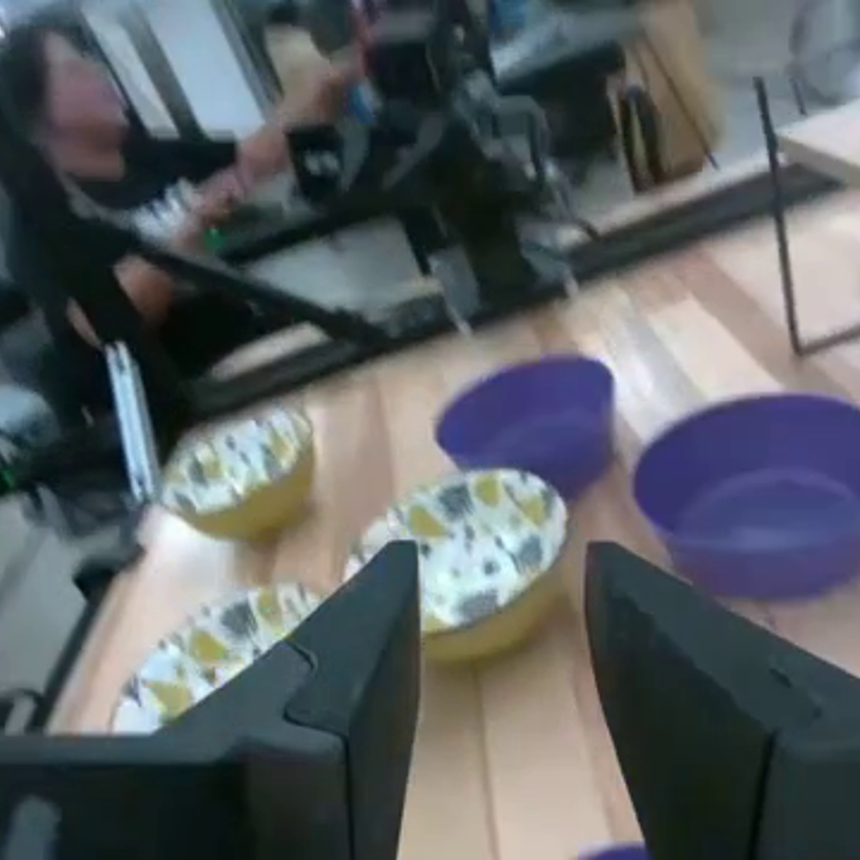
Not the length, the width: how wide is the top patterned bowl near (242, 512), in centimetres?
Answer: Approximately 11.7 cm.
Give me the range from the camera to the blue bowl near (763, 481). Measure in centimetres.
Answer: Approximately 42.4 cm.
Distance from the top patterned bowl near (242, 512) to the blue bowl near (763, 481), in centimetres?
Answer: I'd say 32.7 cm.
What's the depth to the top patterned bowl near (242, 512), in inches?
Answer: I'd say 20.7 in.
